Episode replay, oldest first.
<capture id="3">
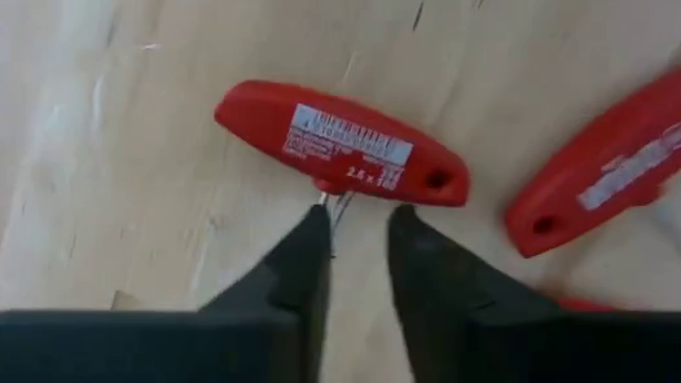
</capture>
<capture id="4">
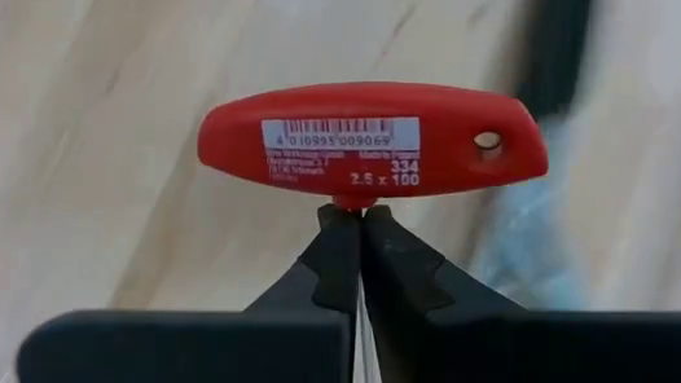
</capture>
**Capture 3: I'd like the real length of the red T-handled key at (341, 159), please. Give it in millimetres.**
Best guess, 72 millimeters.

